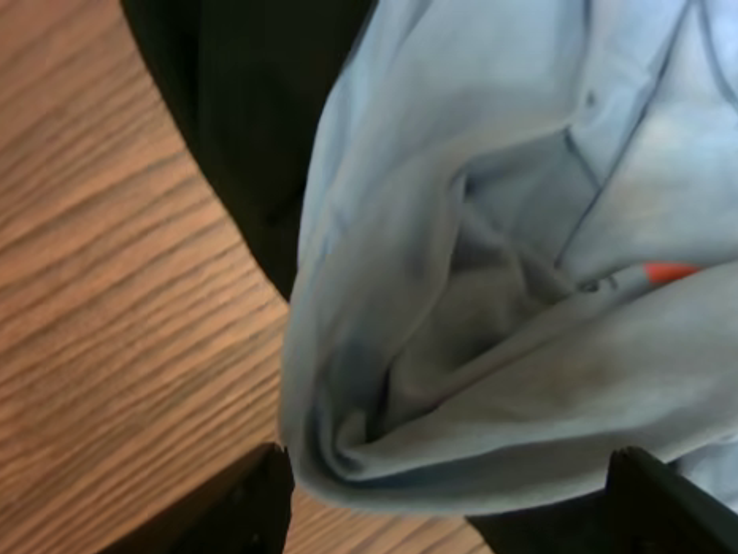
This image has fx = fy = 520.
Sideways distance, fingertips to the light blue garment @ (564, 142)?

3.8 cm to the right

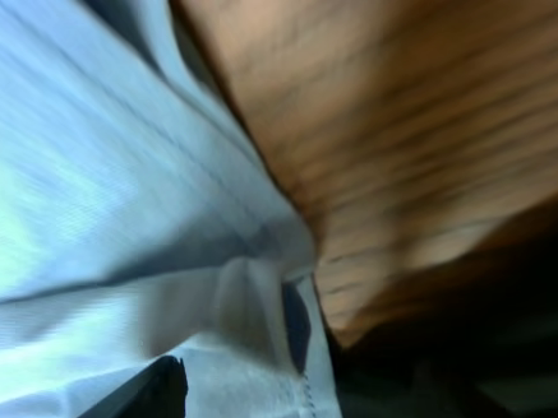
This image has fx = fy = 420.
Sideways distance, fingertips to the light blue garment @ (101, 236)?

5.5 cm to the left

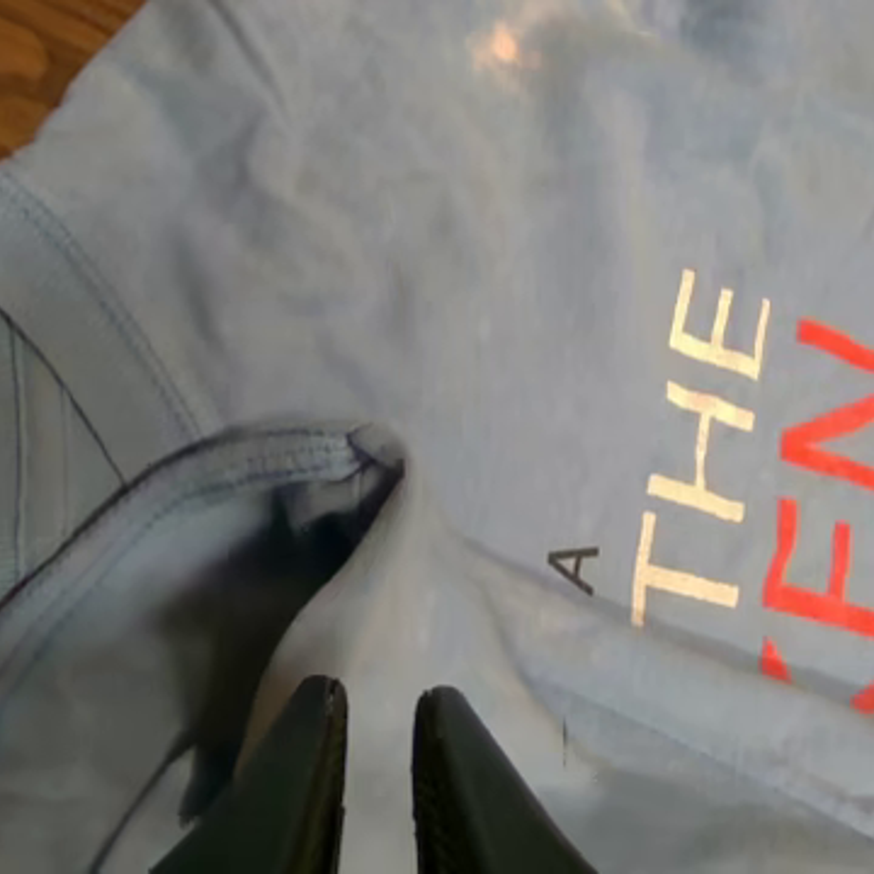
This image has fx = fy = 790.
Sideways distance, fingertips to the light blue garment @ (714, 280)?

9.0 cm to the right

